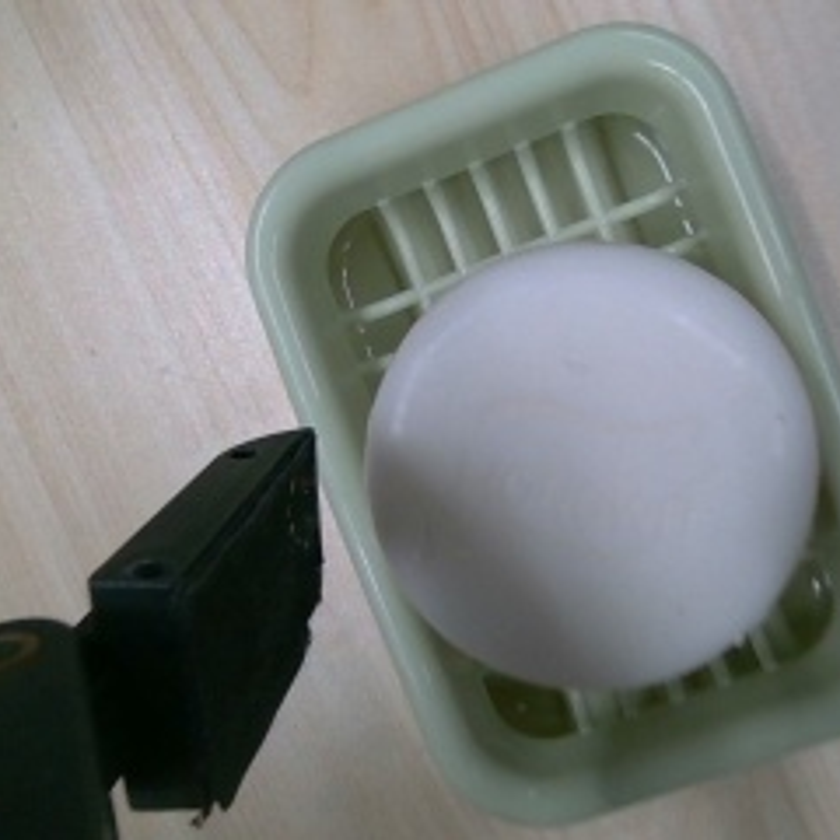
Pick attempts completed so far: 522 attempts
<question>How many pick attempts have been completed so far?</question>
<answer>So far, 522 pick attempts have been completed.</answer>
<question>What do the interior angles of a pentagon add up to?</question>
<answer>540 degrees</answer>
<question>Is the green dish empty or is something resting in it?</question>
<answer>Something is resting in the green dish.</answer>
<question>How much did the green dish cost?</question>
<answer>I can't tell the dish's price from the photo.</answer>
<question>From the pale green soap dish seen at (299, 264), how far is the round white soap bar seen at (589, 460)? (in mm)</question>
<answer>61</answer>
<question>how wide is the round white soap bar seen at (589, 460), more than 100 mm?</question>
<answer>No.</answer>
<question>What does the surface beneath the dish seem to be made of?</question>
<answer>It seems to be made of wood or a wood-effect material.</answer>
